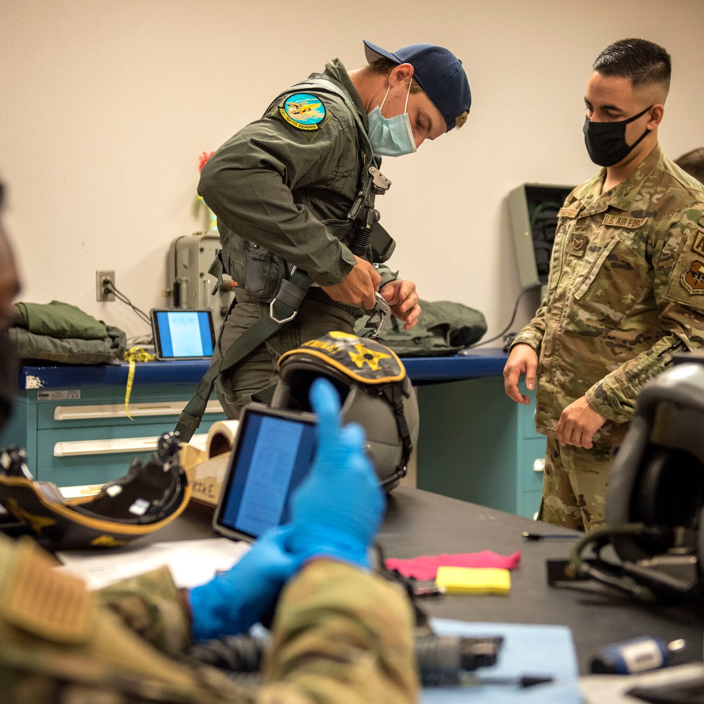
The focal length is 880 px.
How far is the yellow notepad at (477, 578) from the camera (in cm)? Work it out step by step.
Endpoints: (435, 579), (510, 582)
Physical size ~ 9.4 cm
Size in pixels = sqrt((510 - 435)**2 + (582 - 579)**2) = 75 px
Distance = focal length * physical size / size in pixels = 880 * 9.4 / 75 = 110.3 cm
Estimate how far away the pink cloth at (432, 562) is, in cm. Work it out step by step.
Endpoints: (388, 568), (520, 556)
Physical size ~ 18.0 cm
Size in pixels = sqrt((520 - 388)**2 + (568 - 556)**2) = 133 px
Distance = focal length * physical size / size in pixels = 880 * 18.0 / 133 = 119.1 cm
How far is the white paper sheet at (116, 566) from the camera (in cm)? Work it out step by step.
Endpoints: (62, 563), (250, 548)
Physical size ~ 26.2 cm
Size in pixels = sqrt((250 - 62)**2 + (563 - 548)**2) = 189 px
Distance = focal length * physical size / size in pixels = 880 * 26.2 / 189 = 122.0 cm
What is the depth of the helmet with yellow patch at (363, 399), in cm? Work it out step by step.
Endpoints: (282, 354), (413, 450)
Physical size ~ 28.5 cm
Size in pixels = sqrt((413 - 282)**2 + (450 - 354)**2) = 162 px
Distance = focal length * physical size / size in pixels = 880 * 28.5 / 162 = 154.8 cm
